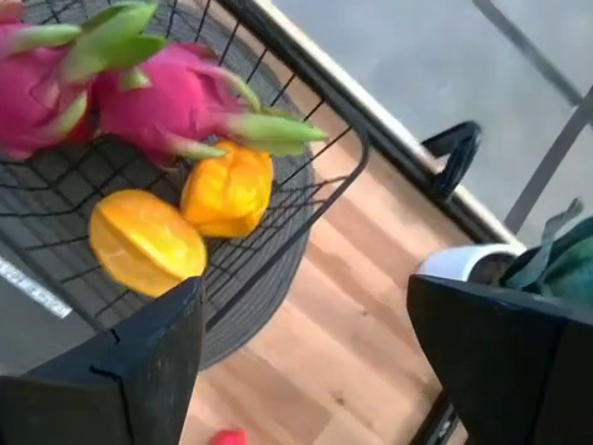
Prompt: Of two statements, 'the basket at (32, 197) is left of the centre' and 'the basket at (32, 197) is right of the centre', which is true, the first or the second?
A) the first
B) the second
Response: A

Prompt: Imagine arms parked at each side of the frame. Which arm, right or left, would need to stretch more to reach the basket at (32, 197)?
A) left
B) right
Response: B

